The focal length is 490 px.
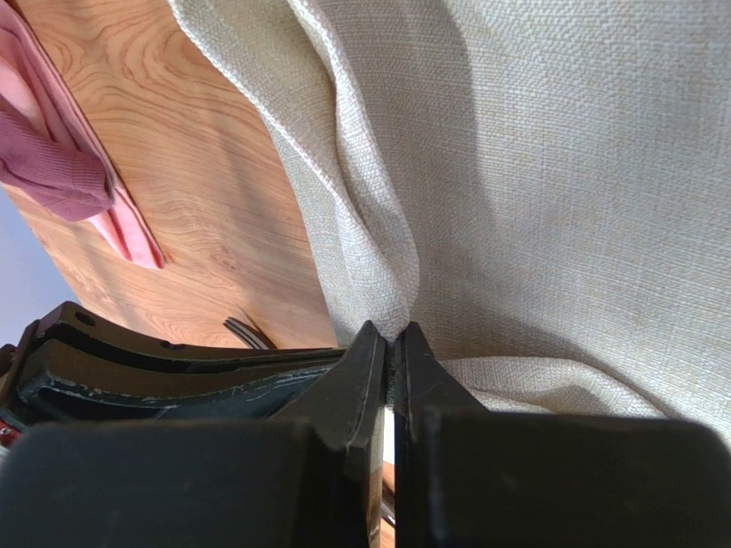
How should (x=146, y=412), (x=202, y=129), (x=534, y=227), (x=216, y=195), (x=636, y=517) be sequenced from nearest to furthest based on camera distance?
(x=636, y=517) → (x=534, y=227) → (x=146, y=412) → (x=202, y=129) → (x=216, y=195)

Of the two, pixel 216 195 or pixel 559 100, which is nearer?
pixel 559 100

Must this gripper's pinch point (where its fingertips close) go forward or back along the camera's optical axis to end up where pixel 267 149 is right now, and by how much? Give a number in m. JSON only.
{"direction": "forward", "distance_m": 0.039}

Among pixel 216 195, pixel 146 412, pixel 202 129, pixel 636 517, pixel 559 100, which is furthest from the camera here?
pixel 216 195

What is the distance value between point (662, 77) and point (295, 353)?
162 millimetres

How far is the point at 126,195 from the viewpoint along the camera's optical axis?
0.305 meters

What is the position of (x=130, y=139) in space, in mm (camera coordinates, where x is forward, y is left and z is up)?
(262, 123, 71)

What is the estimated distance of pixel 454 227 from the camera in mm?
147

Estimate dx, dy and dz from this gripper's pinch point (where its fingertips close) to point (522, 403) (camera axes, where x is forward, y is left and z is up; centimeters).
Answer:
(1.2, -4.6, -2.6)

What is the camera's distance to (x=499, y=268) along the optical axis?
0.474 ft

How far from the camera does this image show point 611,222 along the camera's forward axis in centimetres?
11.4

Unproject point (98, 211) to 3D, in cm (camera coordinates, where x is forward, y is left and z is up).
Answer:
(32.3, 17.2, 4.1)

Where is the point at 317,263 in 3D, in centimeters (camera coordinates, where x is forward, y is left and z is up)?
(19.5, 1.8, 0.4)

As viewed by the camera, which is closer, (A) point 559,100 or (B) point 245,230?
(A) point 559,100

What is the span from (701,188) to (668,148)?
11 millimetres

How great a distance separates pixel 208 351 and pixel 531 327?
12.8cm

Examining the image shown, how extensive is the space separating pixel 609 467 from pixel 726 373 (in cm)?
11.1

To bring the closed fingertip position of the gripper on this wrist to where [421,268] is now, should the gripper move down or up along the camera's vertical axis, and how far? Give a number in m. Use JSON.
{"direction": "up", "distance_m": 0.019}

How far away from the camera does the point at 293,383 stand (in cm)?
19.2

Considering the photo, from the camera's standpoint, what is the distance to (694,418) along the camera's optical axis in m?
0.127

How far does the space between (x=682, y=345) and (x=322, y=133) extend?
10.6 cm

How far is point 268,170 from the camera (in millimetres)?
195

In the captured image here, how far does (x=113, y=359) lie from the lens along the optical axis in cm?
17.9

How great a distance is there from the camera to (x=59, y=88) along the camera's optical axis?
277 mm

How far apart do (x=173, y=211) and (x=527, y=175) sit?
0.215m

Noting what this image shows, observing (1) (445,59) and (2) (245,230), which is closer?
(1) (445,59)

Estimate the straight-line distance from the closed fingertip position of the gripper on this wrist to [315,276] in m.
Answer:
0.076
